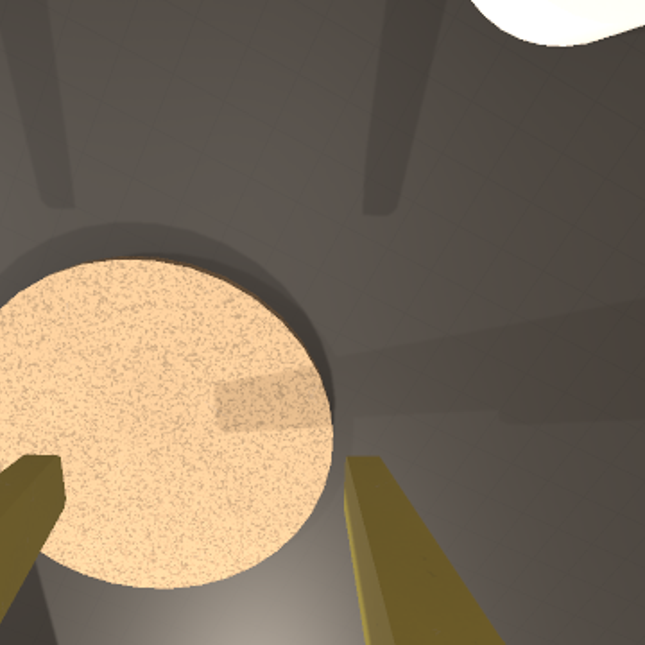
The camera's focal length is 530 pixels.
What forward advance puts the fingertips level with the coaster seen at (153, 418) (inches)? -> 1.0
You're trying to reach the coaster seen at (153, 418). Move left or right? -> left
